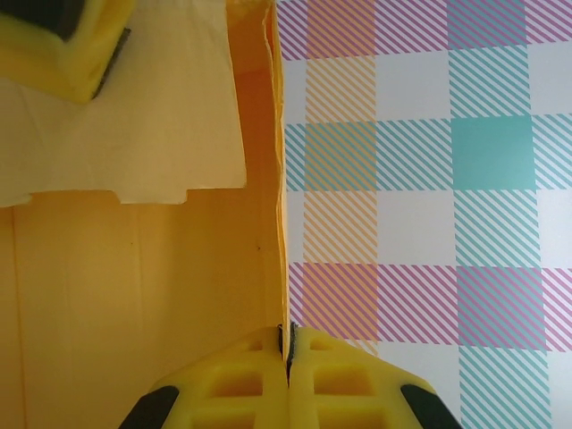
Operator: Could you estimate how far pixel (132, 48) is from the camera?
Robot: The depth is 7.0 centimetres.
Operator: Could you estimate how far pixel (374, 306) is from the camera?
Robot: The depth is 40.6 centimetres.
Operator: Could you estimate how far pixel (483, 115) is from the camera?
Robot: The depth is 41.0 centimetres.
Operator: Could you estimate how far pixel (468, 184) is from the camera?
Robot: The depth is 40.4 centimetres.
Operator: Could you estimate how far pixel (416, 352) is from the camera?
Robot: The depth is 39.3 centimetres.
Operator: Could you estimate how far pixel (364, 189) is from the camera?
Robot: The depth is 42.3 centimetres.
